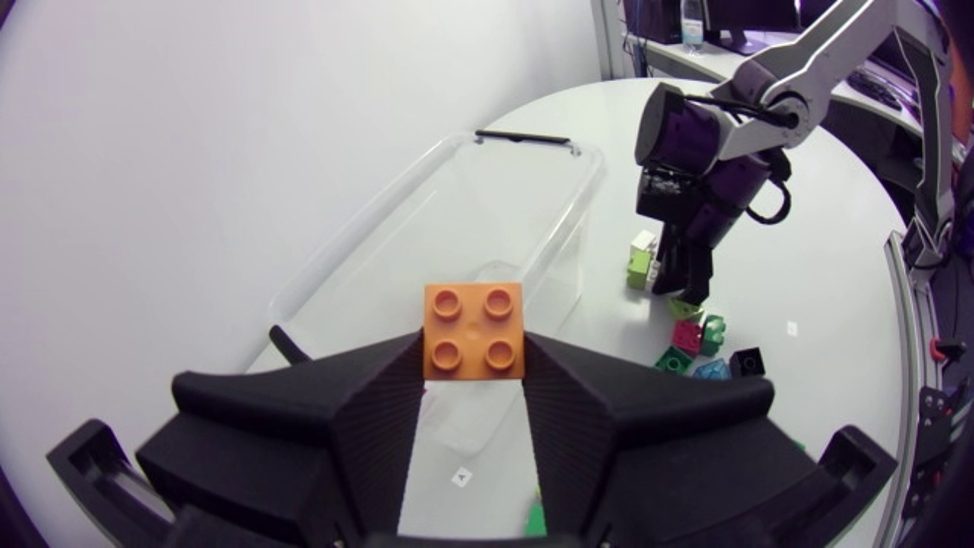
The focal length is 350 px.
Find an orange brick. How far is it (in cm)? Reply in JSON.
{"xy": [472, 311], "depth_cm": 10.6}
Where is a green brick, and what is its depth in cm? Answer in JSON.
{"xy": [674, 363], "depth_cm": 28.0}
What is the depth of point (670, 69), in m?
1.065
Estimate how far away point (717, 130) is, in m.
0.202
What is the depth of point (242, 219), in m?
0.413
